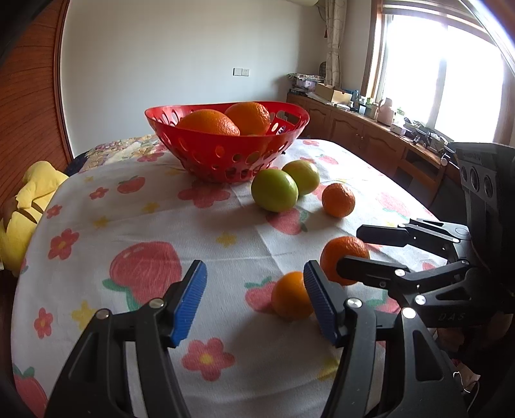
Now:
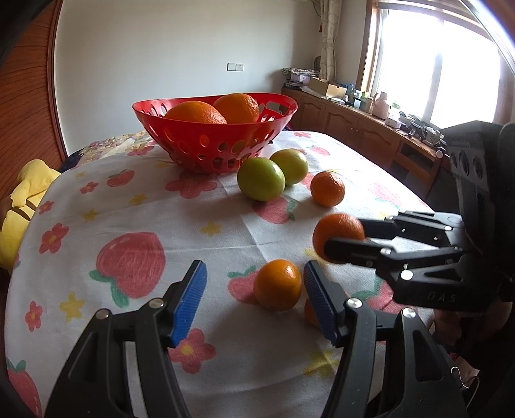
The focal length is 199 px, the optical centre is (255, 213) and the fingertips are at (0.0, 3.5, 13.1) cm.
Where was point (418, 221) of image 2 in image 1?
[428, 230]
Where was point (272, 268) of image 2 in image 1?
[288, 278]
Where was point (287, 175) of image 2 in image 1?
[300, 186]
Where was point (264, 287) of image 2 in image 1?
[281, 297]
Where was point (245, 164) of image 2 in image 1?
[258, 174]
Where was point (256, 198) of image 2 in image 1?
[269, 209]
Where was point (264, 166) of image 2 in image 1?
[277, 177]
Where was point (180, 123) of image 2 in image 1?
[194, 133]
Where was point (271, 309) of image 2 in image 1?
[287, 319]
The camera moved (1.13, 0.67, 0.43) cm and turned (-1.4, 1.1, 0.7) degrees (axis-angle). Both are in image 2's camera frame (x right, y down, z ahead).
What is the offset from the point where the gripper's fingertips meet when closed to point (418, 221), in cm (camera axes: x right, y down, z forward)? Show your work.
Match in image 1: (428, 230)
Lens distortion: too large to triangulate
Depth ≈ 13.4 cm
Right of the camera ≈ 14.8 cm
Down from the camera ≈ 0.7 cm
Offset = (right, down, depth) - fingertips = (14.8, 0.7, 13.4) - (0.0, 3.5, 13.1) = (14.8, -2.8, 0.3) cm
Is that point where the fingertips would close? no
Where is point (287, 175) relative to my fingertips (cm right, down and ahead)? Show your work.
Match in image 1: (300, 186)
Lens distortion: small
Without the rotation = (300, 186) rotated by (1.4, -1.1, -0.7) degrees = (296, 181)
Shift in x = 296 - 287 = 9 px, too small to triangulate
Depth ≈ 24.4 cm
Right of the camera ≈ 4.0 cm
Down from the camera ≈ -4.8 cm
Offset = (right, down, depth) - fingertips = (4.0, -4.8, 24.4) - (0.0, 3.5, 13.1) = (4.0, -8.3, 11.3) cm
Is that point where the fingertips would close? no
